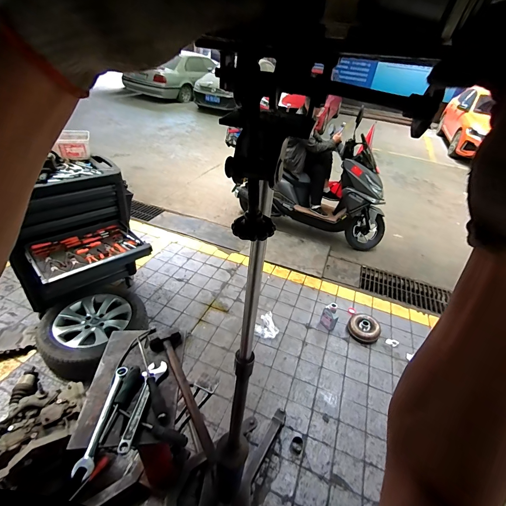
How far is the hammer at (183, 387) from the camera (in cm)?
81.6
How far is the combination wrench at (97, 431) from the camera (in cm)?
74.4
